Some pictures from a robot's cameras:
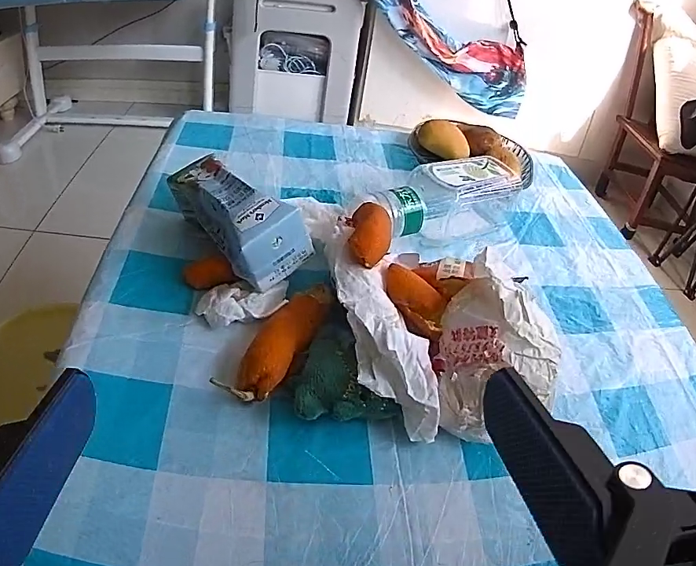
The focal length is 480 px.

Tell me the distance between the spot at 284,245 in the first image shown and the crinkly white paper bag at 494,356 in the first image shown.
Looks like 13.9 cm.
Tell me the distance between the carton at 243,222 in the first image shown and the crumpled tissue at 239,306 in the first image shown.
It comes to 5.3 cm.
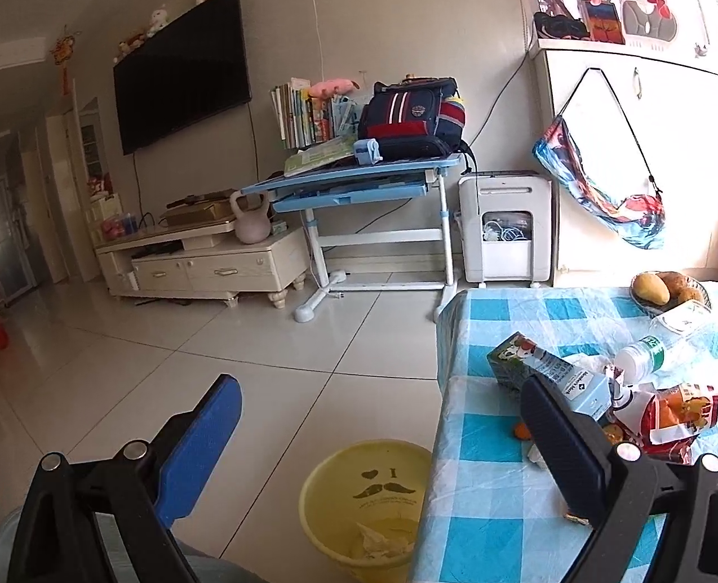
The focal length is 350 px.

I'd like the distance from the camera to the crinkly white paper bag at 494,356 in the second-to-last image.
It's 25.3 cm away.
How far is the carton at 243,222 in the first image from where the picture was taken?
Around 28.0 cm.
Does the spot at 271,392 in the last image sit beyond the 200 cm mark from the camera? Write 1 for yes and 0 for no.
0
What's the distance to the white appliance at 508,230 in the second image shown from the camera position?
Looks like 124.8 cm.
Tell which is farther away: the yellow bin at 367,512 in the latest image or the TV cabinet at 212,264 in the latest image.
The TV cabinet, by depth.
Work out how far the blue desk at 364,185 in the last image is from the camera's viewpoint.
Maybe 115.1 cm.
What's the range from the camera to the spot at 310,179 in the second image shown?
Estimated at 107.7 cm.
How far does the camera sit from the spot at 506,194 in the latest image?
It's about 116.6 cm away.
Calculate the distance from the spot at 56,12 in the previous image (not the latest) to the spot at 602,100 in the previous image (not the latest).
Around 184.7 cm.
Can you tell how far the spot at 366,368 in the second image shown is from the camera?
The camera is 108.7 cm from the spot at 366,368 in the second image shown.
